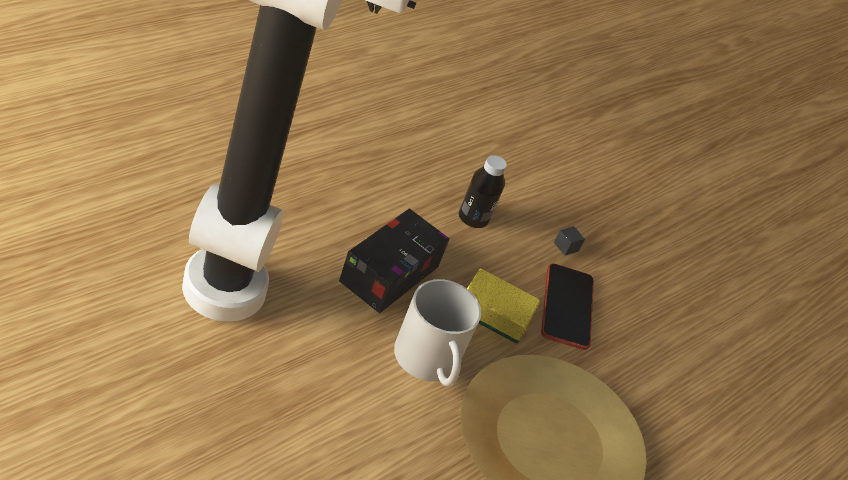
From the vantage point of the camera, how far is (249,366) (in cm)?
129.2

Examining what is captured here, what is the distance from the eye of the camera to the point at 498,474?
4.139ft

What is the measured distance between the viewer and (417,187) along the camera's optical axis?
1.607 m

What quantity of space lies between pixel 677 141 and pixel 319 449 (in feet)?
3.157

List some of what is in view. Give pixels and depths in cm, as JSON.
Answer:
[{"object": "sponge", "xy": [503, 305], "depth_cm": 142.6}, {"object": "box", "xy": [393, 260], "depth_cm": 139.7}]

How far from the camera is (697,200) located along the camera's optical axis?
69.80 inches

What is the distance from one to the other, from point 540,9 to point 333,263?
868mm

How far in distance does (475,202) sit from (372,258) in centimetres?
22.7

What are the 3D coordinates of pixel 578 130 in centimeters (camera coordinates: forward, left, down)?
(182.3, -26.8, -19.0)

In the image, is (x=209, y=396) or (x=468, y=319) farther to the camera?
(x=468, y=319)

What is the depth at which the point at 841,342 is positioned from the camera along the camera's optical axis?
1.617m

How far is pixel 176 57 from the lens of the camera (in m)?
1.671

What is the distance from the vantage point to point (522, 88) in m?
1.867

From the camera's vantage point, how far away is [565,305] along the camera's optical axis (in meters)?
1.501

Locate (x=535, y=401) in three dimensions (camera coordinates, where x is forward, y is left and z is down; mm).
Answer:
(1369, -145, 211)

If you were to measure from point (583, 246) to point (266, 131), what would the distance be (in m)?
0.630
